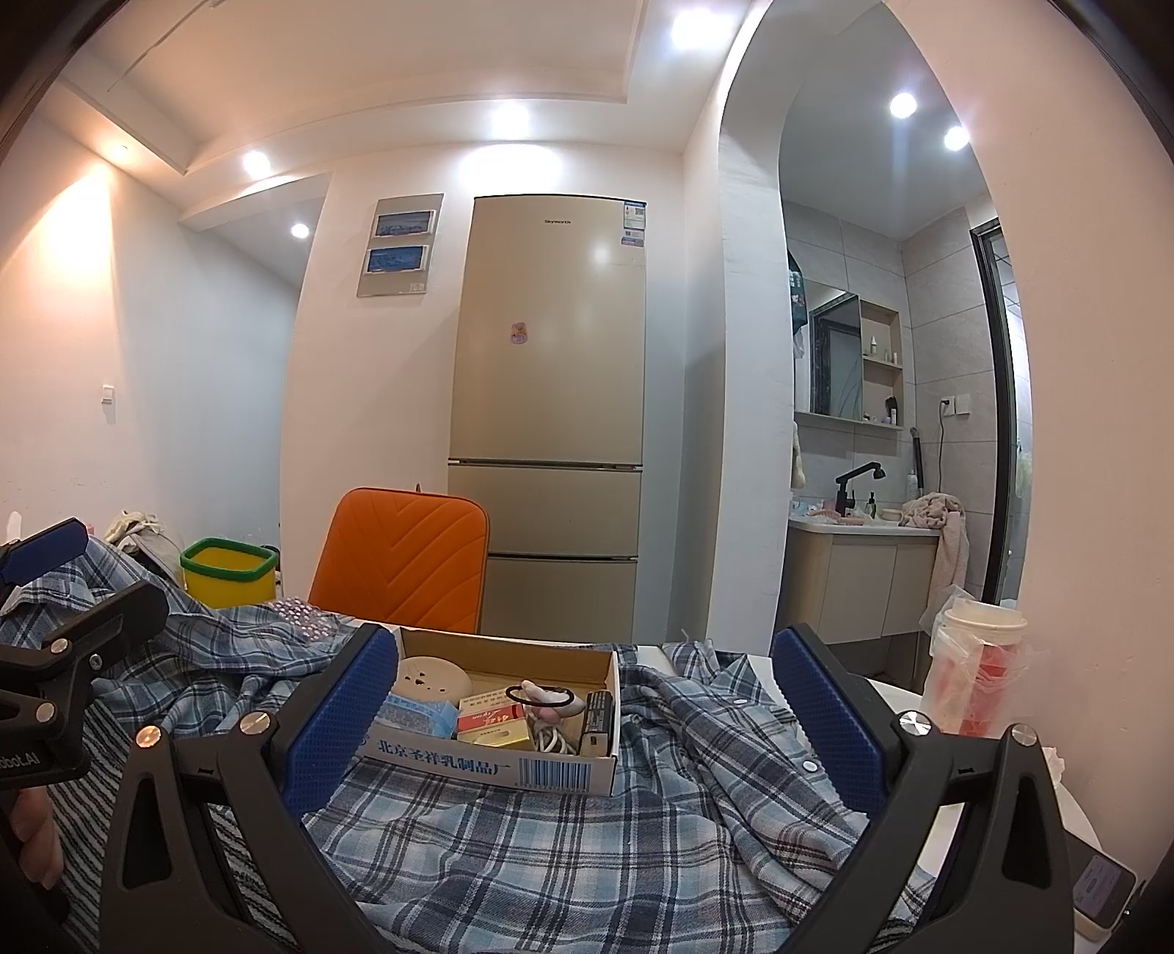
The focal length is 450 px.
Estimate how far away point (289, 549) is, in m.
1.652
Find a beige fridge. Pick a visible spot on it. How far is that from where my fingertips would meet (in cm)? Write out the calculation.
Where the fingertips would meet: pixel (589, 618), depth ≈ 12.9 cm
Beige fridge: pixel (548, 389), depth ≈ 117.1 cm
Forward = object depth - fingertip depth = 117.1 - 12.9 = 104.2 cm
Right of the fingertips ≈ -10.1 cm
Down from the fingertips ≈ -31.5 cm
Straight-line distance = √(forward² + right² + down²) = √(104.2² + (-10.1)² + (-31.5)²) = 109.3 cm
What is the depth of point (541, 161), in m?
1.601
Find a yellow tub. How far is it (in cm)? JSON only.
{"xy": [221, 571], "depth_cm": 41.6}
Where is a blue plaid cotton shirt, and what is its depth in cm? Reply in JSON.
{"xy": [719, 839], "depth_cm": 20.9}
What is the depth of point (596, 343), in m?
1.173
